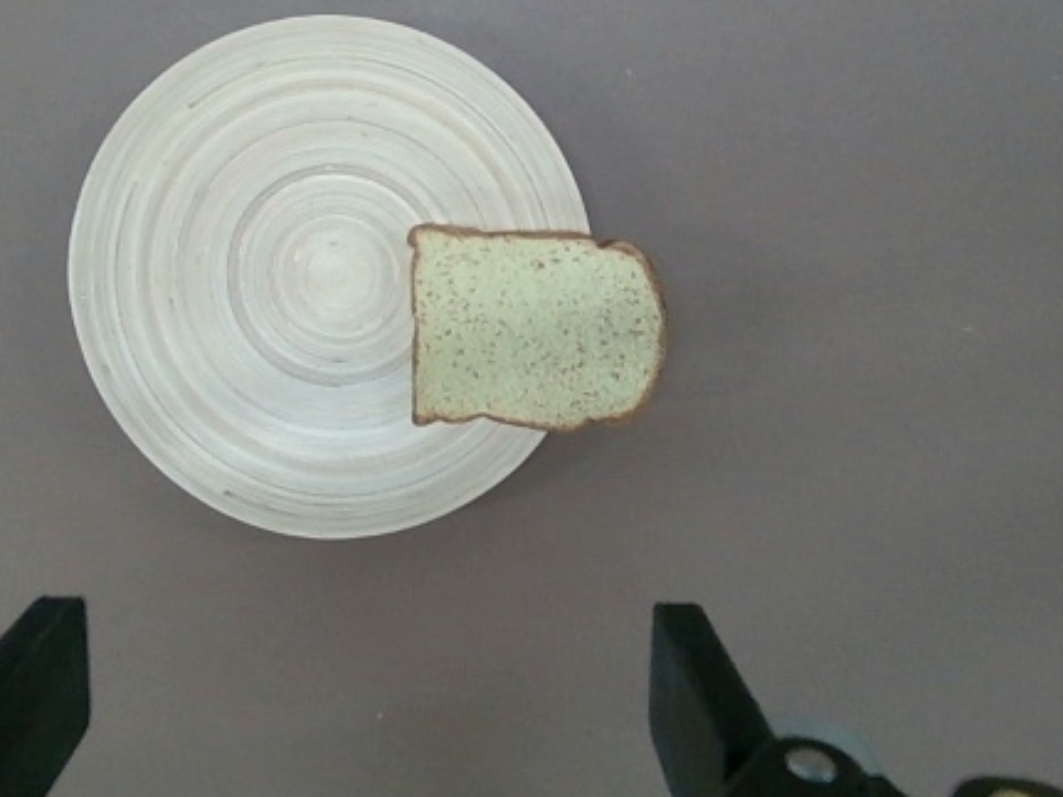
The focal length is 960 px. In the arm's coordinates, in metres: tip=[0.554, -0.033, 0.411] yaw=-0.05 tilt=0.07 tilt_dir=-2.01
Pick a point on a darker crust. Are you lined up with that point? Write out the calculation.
Darker crust: pixel (452, 230)
Going straight down, the gripper lands at: (435, 264)
Error right in the image: about 0.011 m
Error up in the image: about 0.019 m
Image right, in the arm's axes = (cos(yaw), sin(yaw)) = (cos(-0.05), sin(-0.05)) = (0.999, -0.050)
Image up, in the arm's axes = (-sin(yaw), cos(yaw)) = (0.050, 0.999)
Move = error right * image right + error up * image up = 0.011 * (0.999, -0.050) + 0.019 * (0.050, 0.999) = (0.012, 0.018) m
Target = tip + move = (0.554, -0.033) + (0.012, 0.018) = (0.566, -0.015) m
Distance to move = sqrt(0.012^2 + 0.018^2) = 0.022 m
Lined up (within 0.02 m)? 0.022 >= 0.02, so no
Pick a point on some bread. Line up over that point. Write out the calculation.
Bread: pixel (538, 324)
Going straight down, the gripper lands at: (435, 264)
Error right in the image: about 0.058 m
Error up in the image: about -0.031 m
Image right, in the arm's axes = (cos(yaw), sin(yaw)) = (cos(-0.05), sin(-0.05)) = (0.999, -0.050)
Image up, in the arm's axes = (-sin(yaw), cos(yaw)) = (0.050, 0.999)
Move = error right * image right + error up * image up = 0.058 * (0.999, -0.050) + (-0.031) * (0.050, 0.999) = (0.056, -0.034) m
Target = tip + move = (0.554, -0.033) + (0.056, -0.034) = (0.610, -0.067) m
Distance to move = sqrt(0.056^2 + (-0.034)^2) = 0.066 m
Lined up before the move (within 0.02 m)? 0.066 >= 0.02, so no
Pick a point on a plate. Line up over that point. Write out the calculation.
Plate: pixel (260, 188)
Going straight down, the gripper lands at: (435, 264)
Error right in the image: about -0.102 m
Error up in the image: about 0.044 m
Image right, in the arm's axes = (cos(yaw), sin(yaw)) = (cos(-0.05), sin(-0.05)) = (0.999, -0.050)
Image up, in the arm's axes = (-sin(yaw), cos(yaw)) = (0.050, 0.999)
Move = error right * image right + error up * image up = -0.102 * (0.999, -0.050) + 0.044 * (0.050, 0.999) = (-0.100, 0.049) m
Target = tip + move = (0.554, -0.033) + (-0.100, 0.049) = (0.454, 0.016) m
Distance to move = sqrt((-0.100)^2 + 0.049^2) = 0.111 m
Lined up before the move (within 0.02 m)? 0.111 >= 0.02, so no
